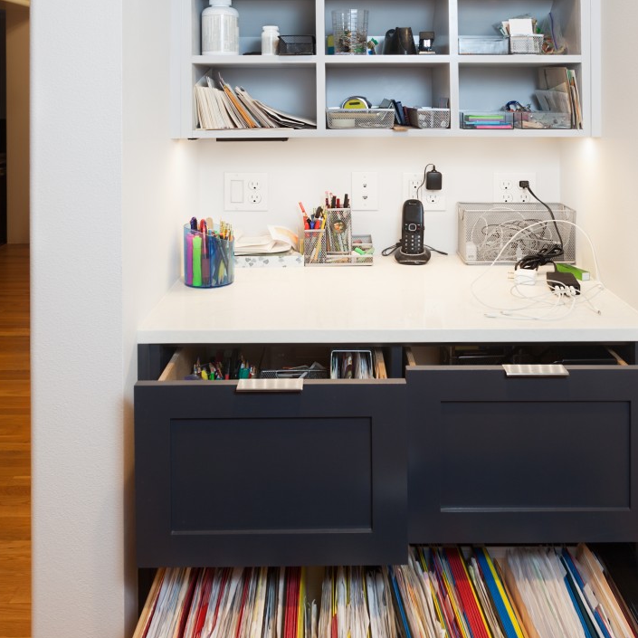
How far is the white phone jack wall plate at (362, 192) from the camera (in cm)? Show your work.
Edges: (364, 170), (364, 210)
True size ≈ 10.3 cm
Size in the image = 210 − 170 = 40 px
Focal length ≈ 1070 px
Depth = focal length × true size / size in the image = 1070 × 10.3 / 40 = 275.5 cm
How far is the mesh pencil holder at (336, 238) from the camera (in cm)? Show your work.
Edges: (338, 207), (338, 263)
True size ≈ 14.0 cm
Size in the image = 263 − 207 = 56 px
Depth = focal length × true size / size in the image = 1070 × 14.0 / 56 = 267.5 cm
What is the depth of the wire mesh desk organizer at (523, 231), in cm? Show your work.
Edges: (457, 234), (575, 230)
True size ≈ 28.9 cm
Size in the image = √((575 − 457)² + (234 − 230)²) = 118 px
Depth = focal length × true size / size in the image = 1070 × 28.9 / 118 = 262.1 cm
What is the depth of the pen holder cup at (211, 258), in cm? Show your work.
Edges: (205, 220), (205, 288)
True size ≈ 14.7 cm
Size in the image = 288 − 220 = 68 px
Depth = focal length × true size / size in the image = 1070 × 14.7 / 68 = 231.3 cm
